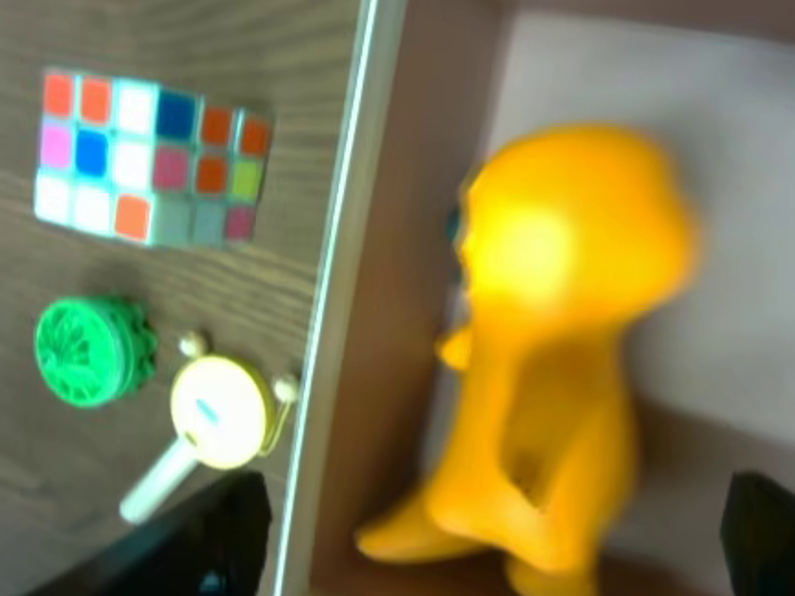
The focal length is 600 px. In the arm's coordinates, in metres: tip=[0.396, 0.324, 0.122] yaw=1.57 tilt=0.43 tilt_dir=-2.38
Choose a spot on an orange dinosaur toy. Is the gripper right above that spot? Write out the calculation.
Orange dinosaur toy: pixel (578, 249)
Going straight down, the gripper lands at: (563, 389)
Gap right in the image ≈ 0.003 m
Gap up in the image ≈ 0.037 m
Image right, in the arm's axes = (cos(yaw), sin(yaw)) = (cos(1.57), sin(1.57)) = (0.001, 1.000)
Image up, in the arm's axes = (-sin(yaw), cos(yaw)) = (-1.000, 0.001)
Move = gap right * image right + gap up * image up = 0.003 * (0.001, 1.000) + 0.037 * (-1.000, 0.001) = (-0.037, 0.003) m
Goal = tip + move = (0.396, 0.324) + (-0.037, 0.003) = (0.359, 0.327) m
Distance to move = sqrt((-0.037)^2 + 0.003^2) = 0.037 m
Lined up (within 0.02 m)? 0.037 >= 0.02, so no
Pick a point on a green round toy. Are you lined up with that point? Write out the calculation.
Green round toy: pixel (92, 341)
Going straight down, the gripper lands at: (563, 389)
Gap right in the image ≈ -0.224 m
Gap up in the image ≈ -0.014 m (measured in the arm's xy plane; from this camera angle, the point appears above the landing spot)
Image right, in the arm's axes = (cos(yaw), sin(yaw)) = (cos(1.57), sin(1.57)) = (0.001, 1.000)
Image up, in the arm's axes = (-sin(yaw), cos(yaw)) = (-1.000, 0.001)
Move = gap right * image right + gap up * image up = -0.224 * (0.001, 1.000) + (-0.014) * (-1.000, 0.001) = (0.014, -0.224) m
Goal = tip + move = (0.396, 0.324) + (0.014, -0.224) = (0.410, 0.100) m
Distance to move = sqrt(0.014^2 + (-0.224)^2) = 0.224 m
Lined up (within 0.02 m)? 0.224 >= 0.02, so no
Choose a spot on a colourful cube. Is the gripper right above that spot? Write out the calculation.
Colourful cube: pixel (153, 151)
Going straight down, the gripper lands at: (563, 389)
Gap right in the image ≈ -0.144 m
Gap up in the image ≈ 0.066 m
Image right, in the arm's axes = (cos(yaw), sin(yaw)) = (cos(1.57), sin(1.57)) = (0.001, 1.000)
Image up, in the arm's axes = (-sin(yaw), cos(yaw)) = (-1.000, 0.001)
Move = gap right * image right + gap up * image up = -0.144 * (0.001, 1.000) + 0.066 * (-1.000, 0.001) = (-0.066, -0.144) m
Goal = tip + move = (0.396, 0.324) + (-0.066, -0.144) = (0.330, 0.180) m
Distance to move = sqrt((-0.066)^2 + (-0.144)^2) = 0.158 m
Lined up (within 0.02 m)? 0.158 >= 0.02, so no
